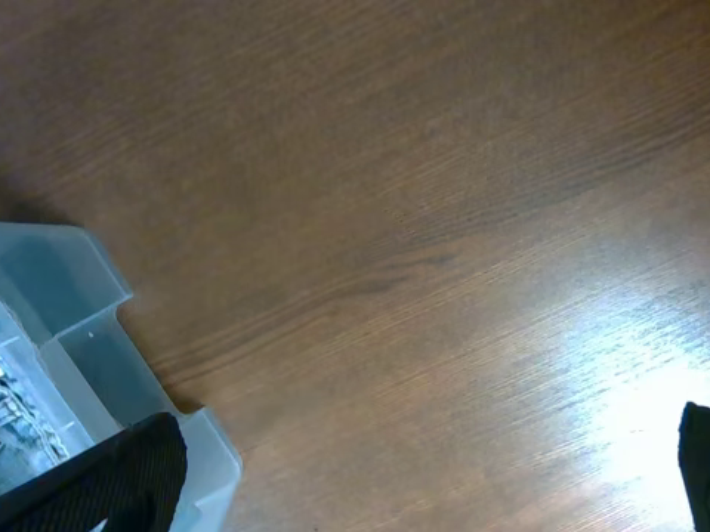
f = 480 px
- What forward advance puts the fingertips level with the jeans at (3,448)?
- The jeans at (3,448) is 0.137 m ahead.
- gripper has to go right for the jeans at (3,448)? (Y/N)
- N.
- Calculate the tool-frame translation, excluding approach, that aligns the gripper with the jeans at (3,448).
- You'd move 0.242 m left and 0.145 m down.
